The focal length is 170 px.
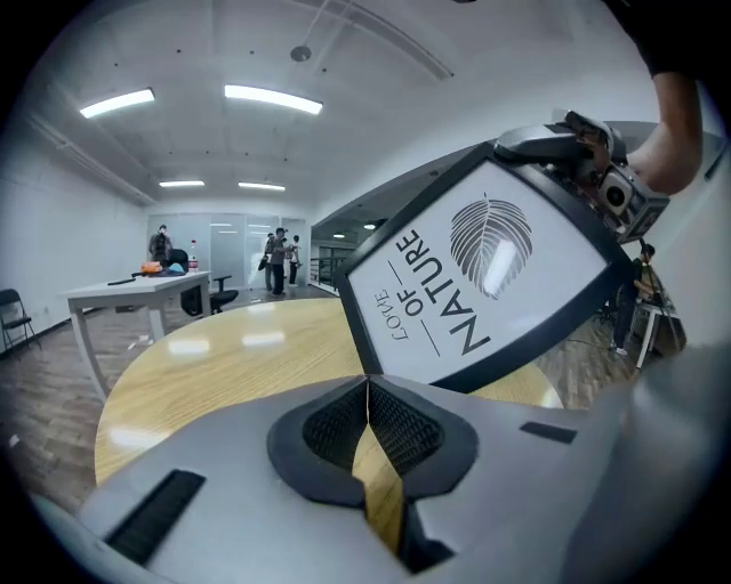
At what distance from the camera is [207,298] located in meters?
1.059

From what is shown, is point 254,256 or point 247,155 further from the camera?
point 254,256

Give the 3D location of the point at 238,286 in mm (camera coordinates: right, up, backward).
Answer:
(-4003, 144, -4659)

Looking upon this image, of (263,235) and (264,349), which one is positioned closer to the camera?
(264,349)

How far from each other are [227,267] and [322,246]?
3141 millimetres

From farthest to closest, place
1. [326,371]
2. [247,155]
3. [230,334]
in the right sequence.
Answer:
[247,155] → [230,334] → [326,371]

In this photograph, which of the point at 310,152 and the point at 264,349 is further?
the point at 310,152

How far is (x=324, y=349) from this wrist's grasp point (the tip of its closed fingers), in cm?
15.6

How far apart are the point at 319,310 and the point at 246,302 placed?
371.4 centimetres

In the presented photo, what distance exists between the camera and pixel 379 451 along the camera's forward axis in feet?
0.327

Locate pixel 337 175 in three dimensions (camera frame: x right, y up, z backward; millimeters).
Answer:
(-756, 3007, -3930)

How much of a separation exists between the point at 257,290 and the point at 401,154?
4.951 metres

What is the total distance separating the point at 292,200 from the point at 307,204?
525 millimetres

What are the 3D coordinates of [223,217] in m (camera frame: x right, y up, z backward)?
(-4.283, 2.222, -4.053)

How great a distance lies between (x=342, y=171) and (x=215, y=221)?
3.978 metres

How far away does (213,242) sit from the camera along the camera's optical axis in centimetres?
401.9

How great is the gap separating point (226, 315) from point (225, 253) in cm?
571.9

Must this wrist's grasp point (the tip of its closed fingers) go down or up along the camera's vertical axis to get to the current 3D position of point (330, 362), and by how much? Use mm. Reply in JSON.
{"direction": "down", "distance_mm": 40}

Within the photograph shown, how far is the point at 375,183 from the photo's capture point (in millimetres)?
2714

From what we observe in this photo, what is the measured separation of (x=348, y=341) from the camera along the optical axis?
0.273 m

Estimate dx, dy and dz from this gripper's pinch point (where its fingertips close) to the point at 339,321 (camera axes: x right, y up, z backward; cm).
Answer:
(-6.5, -0.9, -24.5)

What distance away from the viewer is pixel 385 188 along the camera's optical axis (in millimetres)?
2703

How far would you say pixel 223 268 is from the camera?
432.5 centimetres

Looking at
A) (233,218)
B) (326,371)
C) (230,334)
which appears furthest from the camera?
(233,218)

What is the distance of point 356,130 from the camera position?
2869 mm

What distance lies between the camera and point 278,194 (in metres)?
4.799
